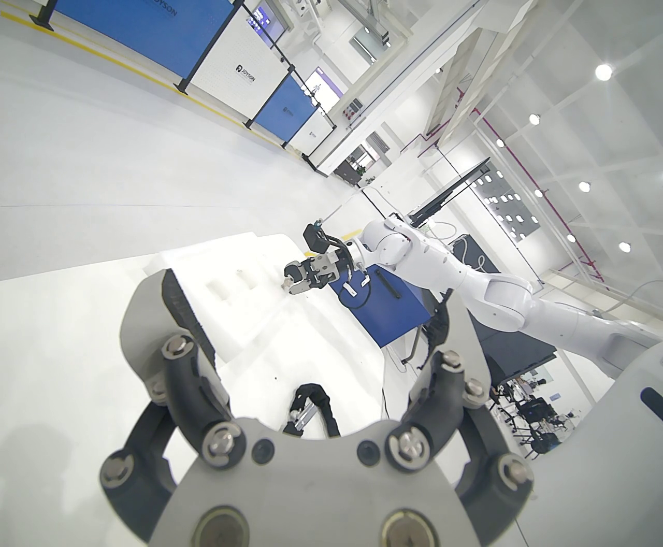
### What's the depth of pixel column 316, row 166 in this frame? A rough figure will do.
Roughly 630 centimeters.

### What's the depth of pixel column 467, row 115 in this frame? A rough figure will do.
Roughly 660 centimeters.

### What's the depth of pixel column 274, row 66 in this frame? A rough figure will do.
Roughly 345 centimeters.

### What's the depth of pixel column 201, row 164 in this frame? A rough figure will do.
Roughly 212 centimeters.

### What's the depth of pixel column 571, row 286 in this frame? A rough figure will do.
Roughly 631 centimeters.

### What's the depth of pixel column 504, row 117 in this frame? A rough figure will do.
Roughly 607 centimeters.

